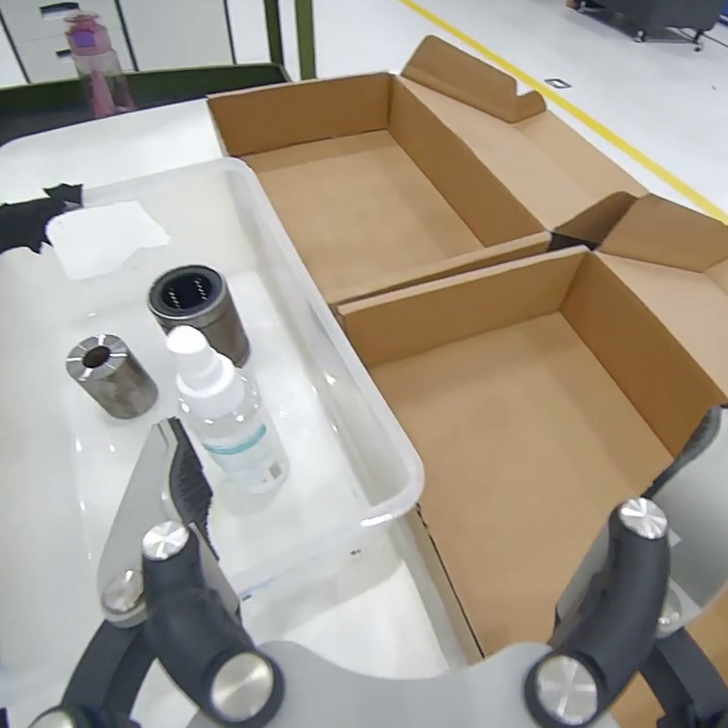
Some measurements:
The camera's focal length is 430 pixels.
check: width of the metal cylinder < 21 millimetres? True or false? False.
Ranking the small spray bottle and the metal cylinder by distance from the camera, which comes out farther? It would be the metal cylinder.
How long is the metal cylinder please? Roughly 62 millimetres at its longest.
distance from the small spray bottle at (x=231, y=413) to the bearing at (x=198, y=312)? Best guess: 105 millimetres.
